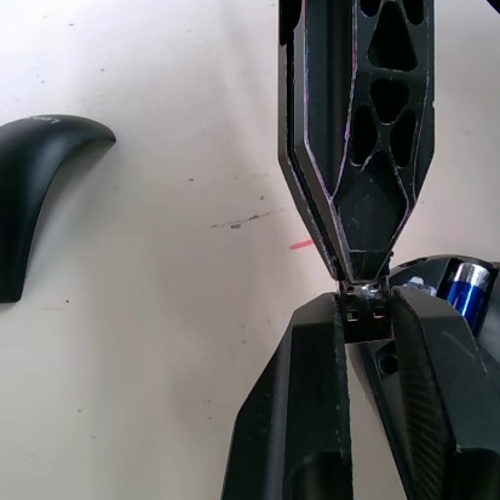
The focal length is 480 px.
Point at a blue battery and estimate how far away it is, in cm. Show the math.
Position in the image: (467, 294)
Opposite edges: (448, 292), (485, 301)
Apparent size = √((485 − 448)² + (301 − 292)²) = 38 px
Real size ≈ 1.1 cm
Depth = focal length × real size / apparent size = 480 × 1.1 / 38 = 13.9 cm
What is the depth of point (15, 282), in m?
0.19
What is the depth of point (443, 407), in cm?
6.4
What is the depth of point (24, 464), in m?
0.15
